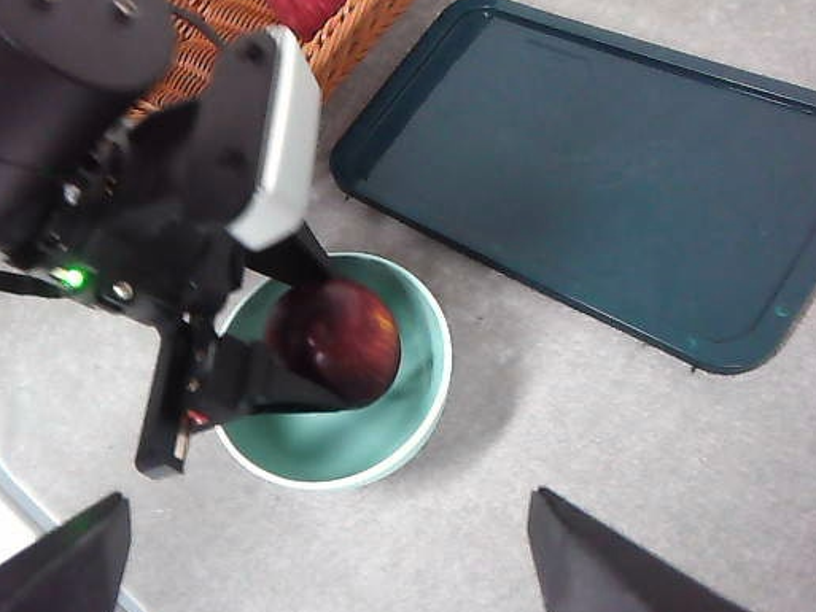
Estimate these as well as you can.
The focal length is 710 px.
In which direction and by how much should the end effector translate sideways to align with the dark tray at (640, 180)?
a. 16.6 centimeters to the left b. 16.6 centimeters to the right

b

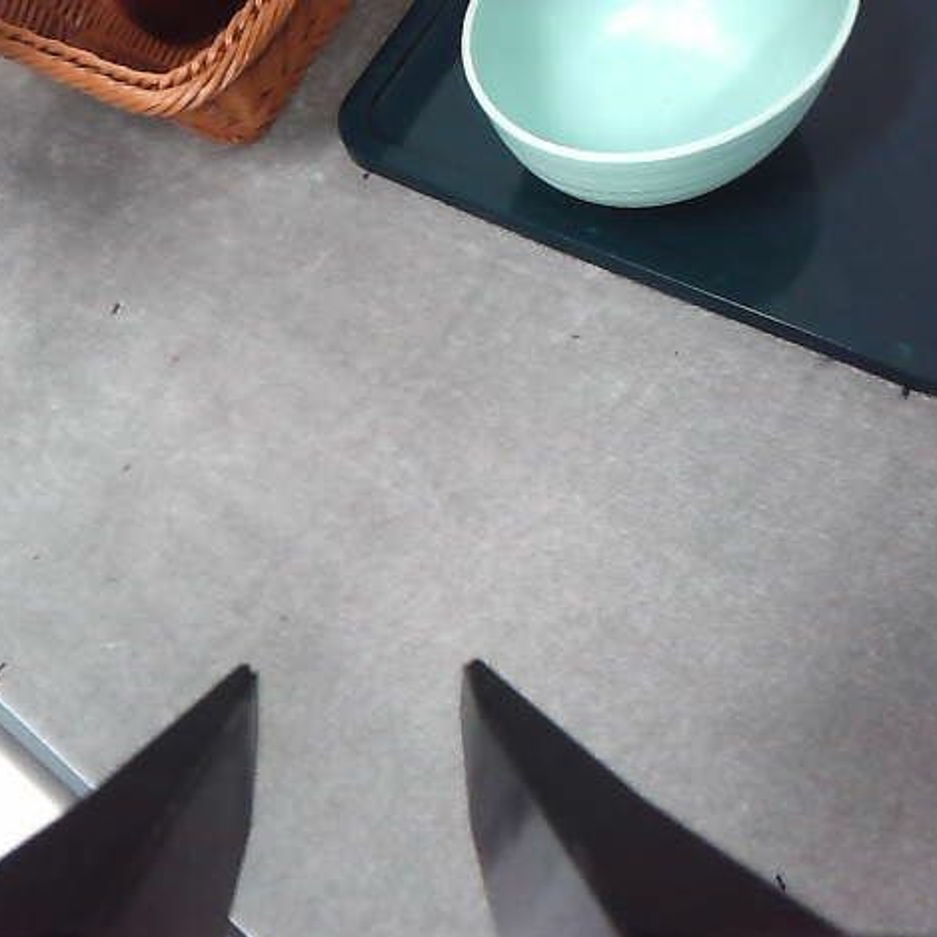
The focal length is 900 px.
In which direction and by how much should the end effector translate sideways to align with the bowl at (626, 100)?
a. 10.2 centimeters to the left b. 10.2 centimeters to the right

b

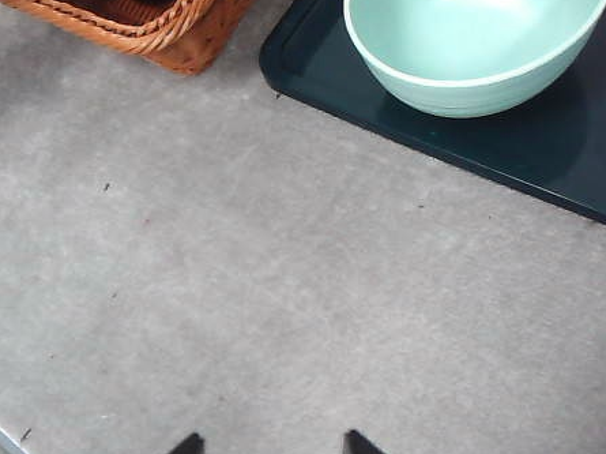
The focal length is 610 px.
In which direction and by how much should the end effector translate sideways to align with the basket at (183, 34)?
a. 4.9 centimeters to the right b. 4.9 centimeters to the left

b

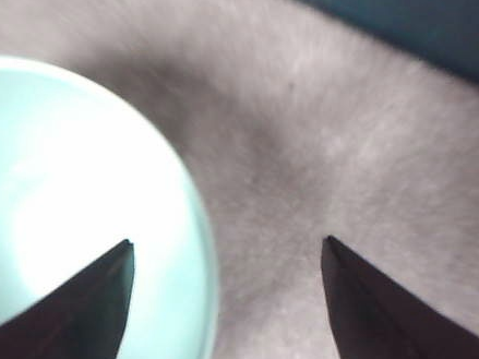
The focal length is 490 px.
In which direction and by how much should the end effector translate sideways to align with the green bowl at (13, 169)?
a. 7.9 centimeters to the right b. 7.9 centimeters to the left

b

